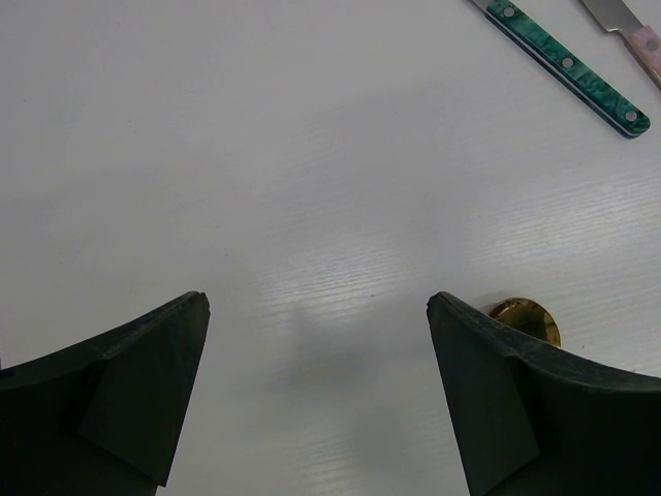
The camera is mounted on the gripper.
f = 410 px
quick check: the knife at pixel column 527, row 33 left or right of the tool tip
Right
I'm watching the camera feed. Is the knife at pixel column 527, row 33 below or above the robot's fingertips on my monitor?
Above
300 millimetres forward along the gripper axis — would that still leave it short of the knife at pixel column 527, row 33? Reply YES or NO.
NO
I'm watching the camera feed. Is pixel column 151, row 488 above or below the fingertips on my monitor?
Below
